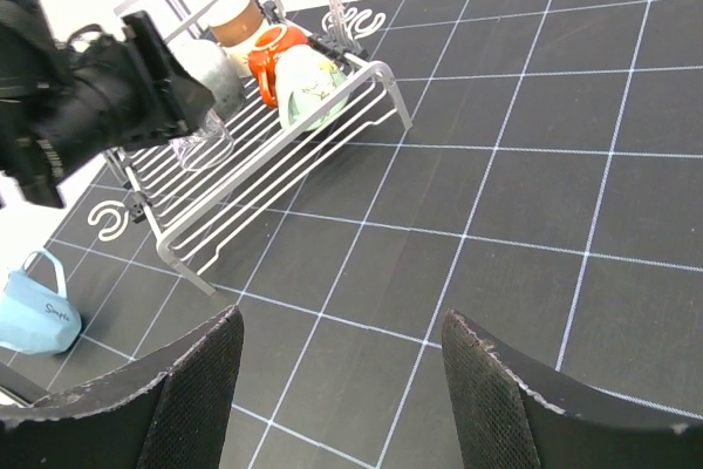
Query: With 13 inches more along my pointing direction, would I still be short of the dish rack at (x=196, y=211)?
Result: no
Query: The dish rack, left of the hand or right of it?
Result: left
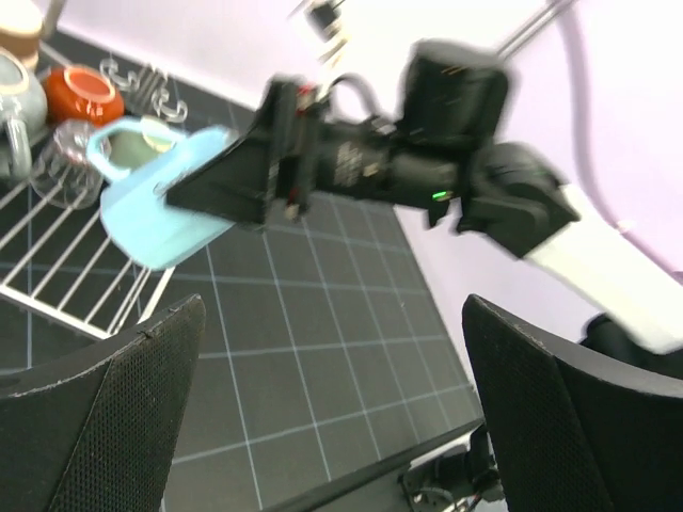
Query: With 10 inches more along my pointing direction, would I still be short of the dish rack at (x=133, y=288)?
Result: no
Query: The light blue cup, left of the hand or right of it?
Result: left
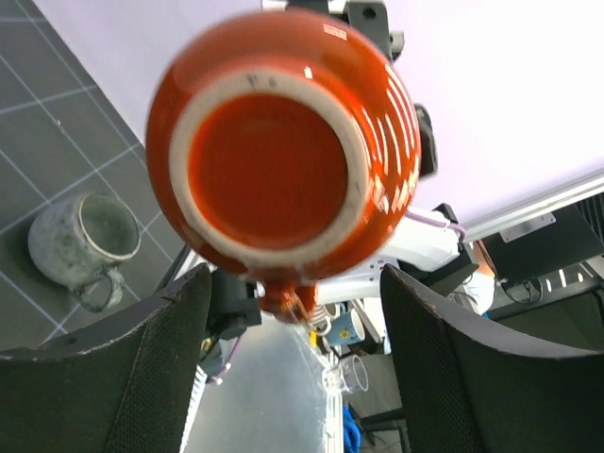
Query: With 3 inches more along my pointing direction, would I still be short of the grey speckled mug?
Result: yes
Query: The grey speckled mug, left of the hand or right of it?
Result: left
